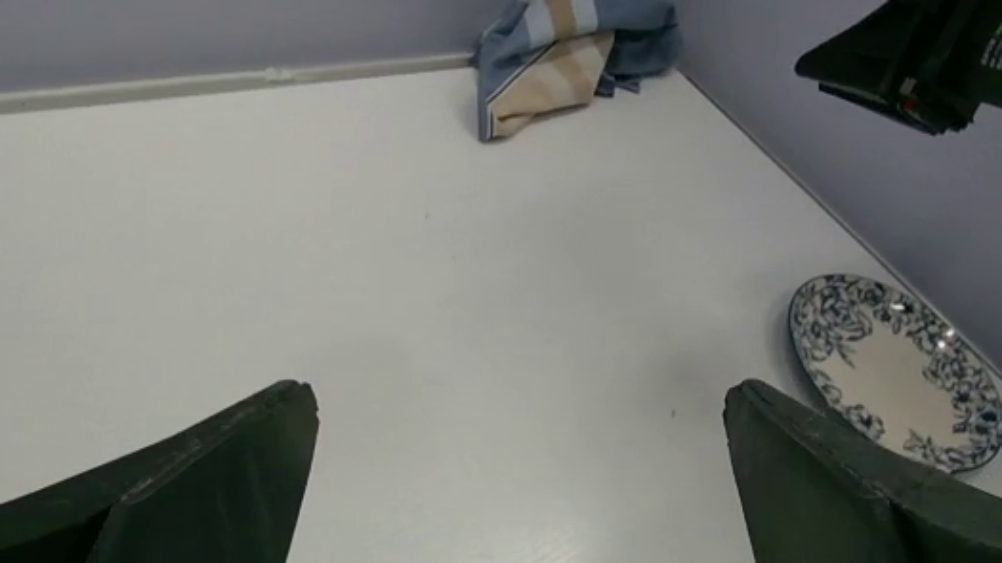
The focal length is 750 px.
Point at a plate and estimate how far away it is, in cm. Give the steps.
Pixel: (884, 361)
Endpoints: (800, 288), (993, 456)
Apparent size = sqrt((993 - 800)**2 + (456 - 288)**2) = 256 px
Physical size ~ 21.5 cm
Depth = focal length * physical size / apparent size = 750 * 21.5 / 256 = 63.0 cm
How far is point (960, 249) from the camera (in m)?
0.80
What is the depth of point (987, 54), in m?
0.41
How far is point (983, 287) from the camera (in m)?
0.79
